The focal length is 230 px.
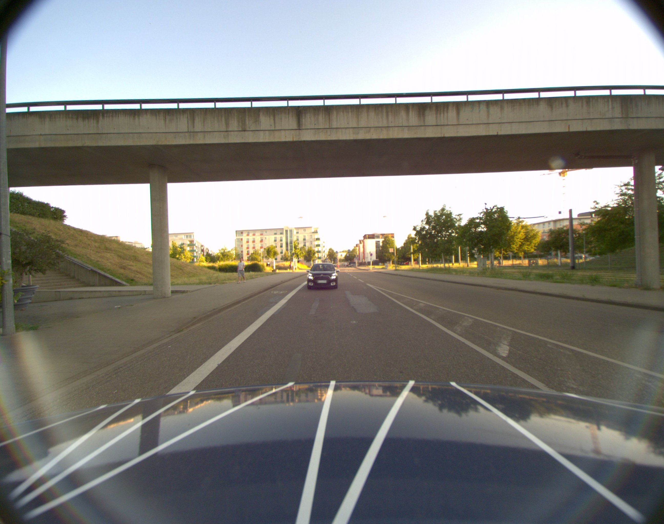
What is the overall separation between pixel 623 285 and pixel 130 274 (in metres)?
29.6

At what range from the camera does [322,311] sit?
305 inches

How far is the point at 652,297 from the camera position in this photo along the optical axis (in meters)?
8.54

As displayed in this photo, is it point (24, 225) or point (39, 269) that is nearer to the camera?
point (39, 269)

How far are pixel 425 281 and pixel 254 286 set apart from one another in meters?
12.4

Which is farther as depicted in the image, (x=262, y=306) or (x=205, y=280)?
(x=205, y=280)

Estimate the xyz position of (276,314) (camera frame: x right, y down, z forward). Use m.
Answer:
(-1.81, 1.59, 7.47)

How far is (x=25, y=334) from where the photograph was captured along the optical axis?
17.1 feet

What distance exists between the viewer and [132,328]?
18.9 feet

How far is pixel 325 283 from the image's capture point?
40.4 feet

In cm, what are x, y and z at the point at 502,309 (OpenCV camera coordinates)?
(560, 147, 771)

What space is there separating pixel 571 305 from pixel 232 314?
11.8 metres

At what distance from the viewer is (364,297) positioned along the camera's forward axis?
10500mm

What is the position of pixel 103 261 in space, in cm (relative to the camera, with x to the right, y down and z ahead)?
(-1643, -20, 1670)

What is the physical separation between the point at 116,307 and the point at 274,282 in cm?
972

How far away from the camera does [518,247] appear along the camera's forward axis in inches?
1842

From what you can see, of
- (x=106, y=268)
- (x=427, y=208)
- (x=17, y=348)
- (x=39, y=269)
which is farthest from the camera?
(x=427, y=208)

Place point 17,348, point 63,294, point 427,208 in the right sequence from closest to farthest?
point 17,348
point 63,294
point 427,208

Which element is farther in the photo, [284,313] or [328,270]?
[328,270]

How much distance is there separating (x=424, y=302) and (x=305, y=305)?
15.4 feet

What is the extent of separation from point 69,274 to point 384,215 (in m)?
33.9

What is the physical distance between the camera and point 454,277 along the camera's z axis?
1907cm

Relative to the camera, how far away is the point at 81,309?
8.76 metres
